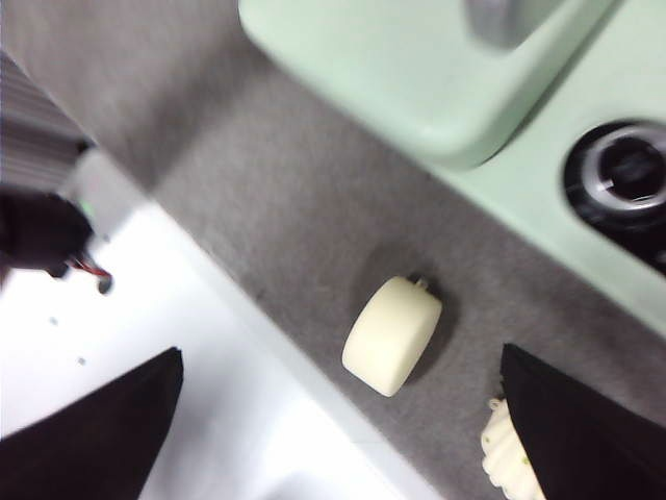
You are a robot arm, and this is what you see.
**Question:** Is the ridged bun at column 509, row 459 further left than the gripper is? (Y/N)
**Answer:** N.

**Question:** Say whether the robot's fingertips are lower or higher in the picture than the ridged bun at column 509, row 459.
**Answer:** Higher.

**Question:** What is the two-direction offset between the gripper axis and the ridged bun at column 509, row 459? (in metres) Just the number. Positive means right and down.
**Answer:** [0.082, 0.110]

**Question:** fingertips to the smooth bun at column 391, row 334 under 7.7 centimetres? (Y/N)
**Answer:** N.

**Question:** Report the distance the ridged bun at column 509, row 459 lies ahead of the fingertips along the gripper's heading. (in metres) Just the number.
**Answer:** 0.076

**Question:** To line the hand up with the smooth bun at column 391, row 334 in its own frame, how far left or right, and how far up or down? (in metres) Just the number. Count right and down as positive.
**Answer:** [0.026, 0.059]

